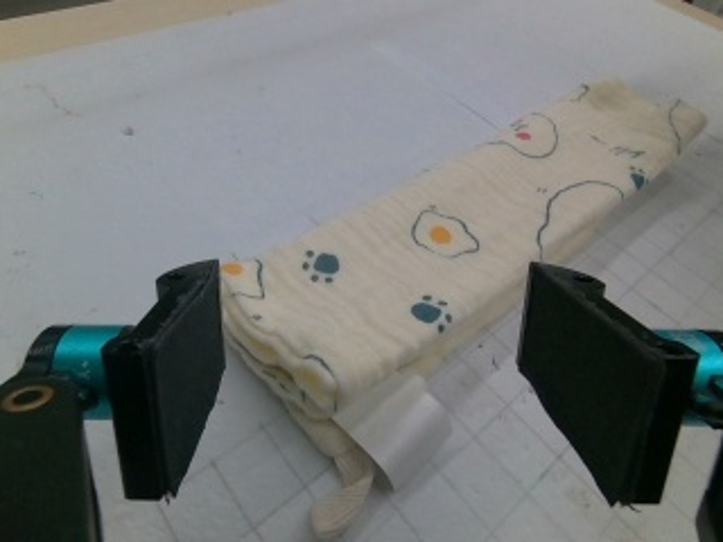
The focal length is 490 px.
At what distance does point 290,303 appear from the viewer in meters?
0.176

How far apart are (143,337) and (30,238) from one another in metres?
0.168

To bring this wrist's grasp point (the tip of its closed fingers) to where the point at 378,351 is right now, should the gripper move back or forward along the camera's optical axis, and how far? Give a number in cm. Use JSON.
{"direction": "forward", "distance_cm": 4.3}

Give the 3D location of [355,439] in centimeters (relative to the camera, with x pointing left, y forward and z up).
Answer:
(0.2, 15.8, -5.4)

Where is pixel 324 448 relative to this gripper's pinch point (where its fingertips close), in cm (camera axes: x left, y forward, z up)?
(1.4, 4.7, -5.1)

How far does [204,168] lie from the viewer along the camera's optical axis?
24.0 centimetres

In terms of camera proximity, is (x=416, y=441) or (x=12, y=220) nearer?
(x=416, y=441)

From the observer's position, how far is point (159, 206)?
219 mm

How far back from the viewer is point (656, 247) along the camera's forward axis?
26.3 centimetres

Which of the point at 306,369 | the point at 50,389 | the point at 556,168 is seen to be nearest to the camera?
the point at 50,389

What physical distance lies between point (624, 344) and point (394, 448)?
0.320 ft

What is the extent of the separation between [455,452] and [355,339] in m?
0.056

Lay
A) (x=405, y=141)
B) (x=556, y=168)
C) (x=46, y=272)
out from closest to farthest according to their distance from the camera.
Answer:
(x=46, y=272) → (x=556, y=168) → (x=405, y=141)

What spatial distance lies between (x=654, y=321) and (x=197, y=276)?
8.47 inches

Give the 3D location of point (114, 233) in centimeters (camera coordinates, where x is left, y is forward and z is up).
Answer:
(10.7, 20.4, 1.6)

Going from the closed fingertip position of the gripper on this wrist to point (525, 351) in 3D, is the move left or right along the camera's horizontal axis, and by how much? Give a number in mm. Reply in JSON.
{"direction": "right", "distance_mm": 36}

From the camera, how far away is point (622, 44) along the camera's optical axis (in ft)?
1.399

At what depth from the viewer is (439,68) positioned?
0.345 metres

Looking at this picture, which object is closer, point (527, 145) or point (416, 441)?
point (416, 441)

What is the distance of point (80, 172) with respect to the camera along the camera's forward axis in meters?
0.223

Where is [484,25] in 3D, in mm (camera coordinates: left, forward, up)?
(-99, 403, 199)

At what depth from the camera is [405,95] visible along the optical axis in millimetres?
315

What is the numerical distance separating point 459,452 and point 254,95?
224 millimetres

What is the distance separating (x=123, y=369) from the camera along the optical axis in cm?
6.5

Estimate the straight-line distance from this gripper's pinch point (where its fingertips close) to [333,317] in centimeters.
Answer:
5.6

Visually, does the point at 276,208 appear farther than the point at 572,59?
No

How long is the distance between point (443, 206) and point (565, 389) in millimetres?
140
